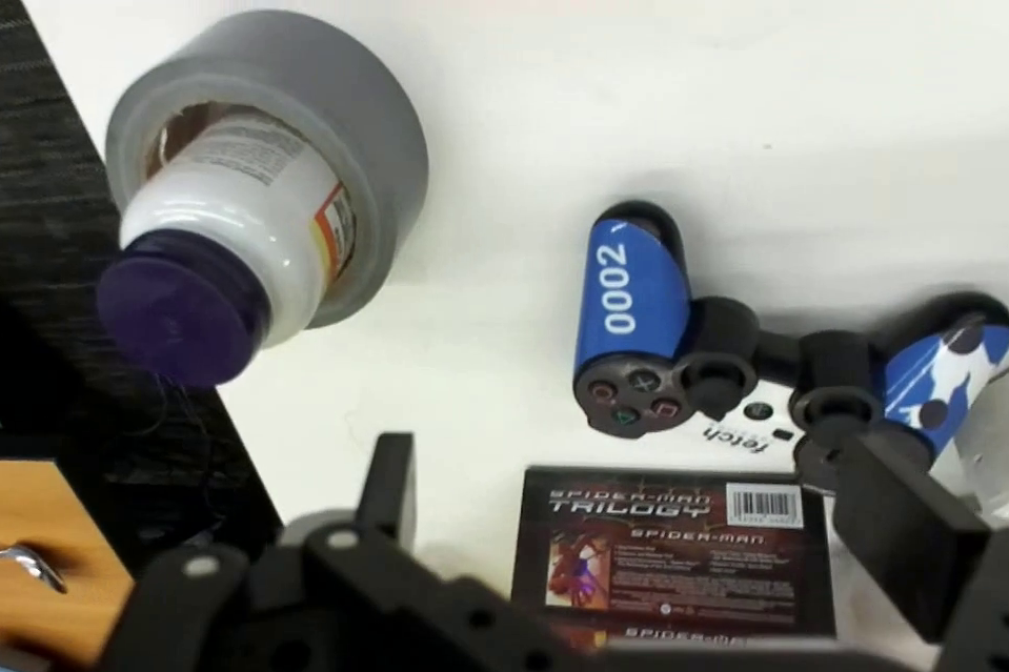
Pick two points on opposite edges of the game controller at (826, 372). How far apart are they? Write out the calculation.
Physical size ~ 13.8 cm
Opposite edges: (582, 306), (967, 411)
Apparent size = sqrt((967 - 582)**2 + (411 - 306)**2) = 399 px
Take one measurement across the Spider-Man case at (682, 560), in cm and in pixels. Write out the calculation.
Physical size ~ 13.7 cm
Opposite edges: (515, 556), (829, 565)
Apparent size = sqrt((829 - 515)**2 + (565 - 556)**2) = 314 px
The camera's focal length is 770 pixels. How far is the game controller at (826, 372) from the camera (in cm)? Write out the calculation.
Distance from the camera = focal length * physical size / apparent size = 770 * 13.8 / 399 = 26.6 cm
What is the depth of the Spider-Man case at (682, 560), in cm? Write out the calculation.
Distance from the camera = focal length * physical size / apparent size = 770 * 13.7 / 314 = 33.6 cm
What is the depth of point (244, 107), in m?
0.256
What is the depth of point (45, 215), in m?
1.344
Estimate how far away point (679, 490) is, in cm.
36.2
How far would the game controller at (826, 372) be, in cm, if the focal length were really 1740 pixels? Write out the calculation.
Distance from the camera = focal length * physical size / apparent size = 1740 * 13.8 / 399 = 60.2 cm
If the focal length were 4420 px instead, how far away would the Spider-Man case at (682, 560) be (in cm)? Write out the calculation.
Distance from the camera = focal length * physical size / apparent size = 4420 * 13.7 / 314 = 192.8 cm
